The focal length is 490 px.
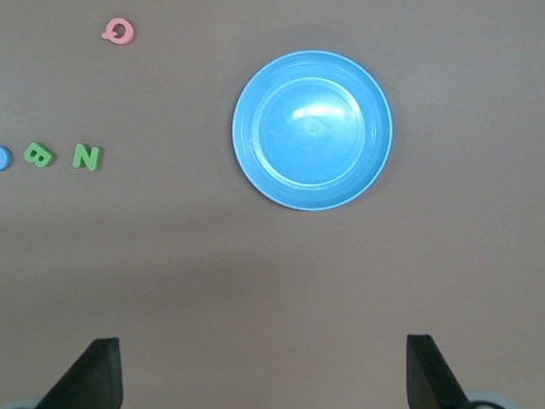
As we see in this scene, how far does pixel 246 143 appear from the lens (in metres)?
0.606

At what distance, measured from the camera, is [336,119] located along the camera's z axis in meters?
0.609

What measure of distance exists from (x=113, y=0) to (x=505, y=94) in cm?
51.8

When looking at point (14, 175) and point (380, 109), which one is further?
point (14, 175)

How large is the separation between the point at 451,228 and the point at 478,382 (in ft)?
0.693

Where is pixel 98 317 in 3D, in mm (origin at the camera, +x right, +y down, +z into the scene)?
(-228, 147, 658)

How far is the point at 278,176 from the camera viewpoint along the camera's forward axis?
619 mm

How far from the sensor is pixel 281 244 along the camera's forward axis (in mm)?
637

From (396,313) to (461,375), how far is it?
12.3 centimetres

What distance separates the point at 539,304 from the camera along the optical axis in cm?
63.4

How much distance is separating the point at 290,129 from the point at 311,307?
0.767 ft

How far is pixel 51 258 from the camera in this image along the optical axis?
0.651 meters

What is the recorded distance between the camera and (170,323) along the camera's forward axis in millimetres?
655

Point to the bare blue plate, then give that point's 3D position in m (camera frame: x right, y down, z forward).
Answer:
[314,129], at (0.054, -0.096, 0.613)

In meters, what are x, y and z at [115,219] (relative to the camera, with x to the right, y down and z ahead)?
(-0.203, 0.018, 0.642)

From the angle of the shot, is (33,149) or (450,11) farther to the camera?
(33,149)

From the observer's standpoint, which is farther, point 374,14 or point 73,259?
point 73,259

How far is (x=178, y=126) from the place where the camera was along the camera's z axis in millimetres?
624
